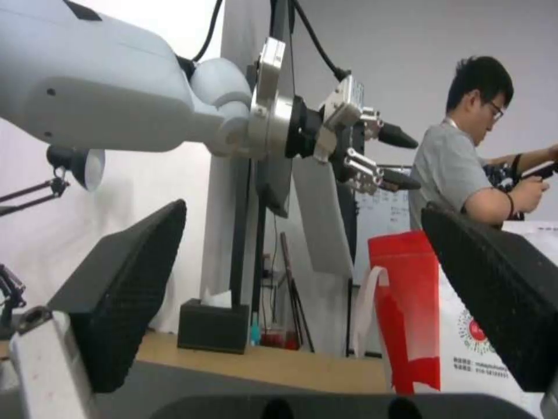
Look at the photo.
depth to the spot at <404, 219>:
2.69 m
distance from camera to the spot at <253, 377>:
0.71 m
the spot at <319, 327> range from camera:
3.14 m
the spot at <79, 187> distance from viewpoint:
1.02 m
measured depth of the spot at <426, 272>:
0.40 m
